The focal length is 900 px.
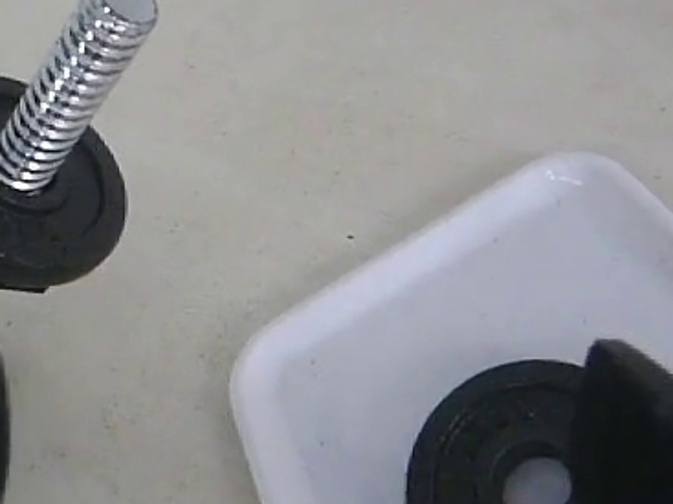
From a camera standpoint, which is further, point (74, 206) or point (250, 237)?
point (250, 237)

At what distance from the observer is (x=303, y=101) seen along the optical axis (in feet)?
1.743

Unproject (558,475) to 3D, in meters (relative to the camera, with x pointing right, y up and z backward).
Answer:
(0.078, -0.079, -0.337)

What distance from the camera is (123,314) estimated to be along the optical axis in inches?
19.00

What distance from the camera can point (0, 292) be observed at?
0.536 metres

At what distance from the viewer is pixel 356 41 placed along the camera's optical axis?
0.546 meters

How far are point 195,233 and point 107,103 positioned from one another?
0.568 ft

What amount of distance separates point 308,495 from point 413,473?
0.050m

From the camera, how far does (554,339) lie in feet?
1.221

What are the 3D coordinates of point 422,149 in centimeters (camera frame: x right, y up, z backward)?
(4.5, 5.3, -46.7)

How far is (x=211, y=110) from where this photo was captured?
564 millimetres

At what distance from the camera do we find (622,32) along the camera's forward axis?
1.509 ft

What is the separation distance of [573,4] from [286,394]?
0.261 meters

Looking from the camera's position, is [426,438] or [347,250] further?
[347,250]

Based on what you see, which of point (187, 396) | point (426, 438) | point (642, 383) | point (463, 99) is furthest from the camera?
point (463, 99)

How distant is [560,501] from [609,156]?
0.530 ft

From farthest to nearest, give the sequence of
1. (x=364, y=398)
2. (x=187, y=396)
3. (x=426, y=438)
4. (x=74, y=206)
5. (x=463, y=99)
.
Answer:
1. (x=463, y=99)
2. (x=187, y=396)
3. (x=364, y=398)
4. (x=426, y=438)
5. (x=74, y=206)

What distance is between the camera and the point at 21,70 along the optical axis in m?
0.702

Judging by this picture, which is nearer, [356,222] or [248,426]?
[248,426]

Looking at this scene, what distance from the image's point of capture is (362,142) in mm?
488

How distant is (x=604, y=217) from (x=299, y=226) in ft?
0.501

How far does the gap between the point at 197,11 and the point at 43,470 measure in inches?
13.77

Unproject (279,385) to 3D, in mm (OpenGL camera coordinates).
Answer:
(-26, -59, -411)
